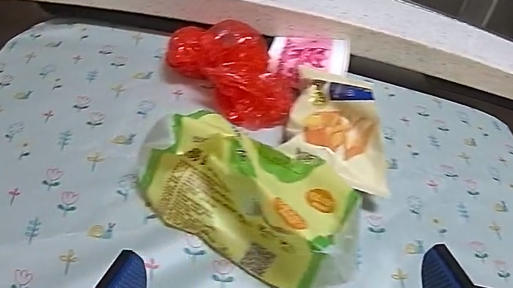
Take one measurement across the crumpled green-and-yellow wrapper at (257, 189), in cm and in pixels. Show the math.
True span ~ 9.3 cm
Opposite edges: (223, 257), (278, 149)
Span in the image = sqrt((278 - 223)**2 + (257 - 149)**2) = 121 px
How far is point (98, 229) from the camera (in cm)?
27.7
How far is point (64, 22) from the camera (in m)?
0.451
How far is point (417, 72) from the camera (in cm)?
49.1
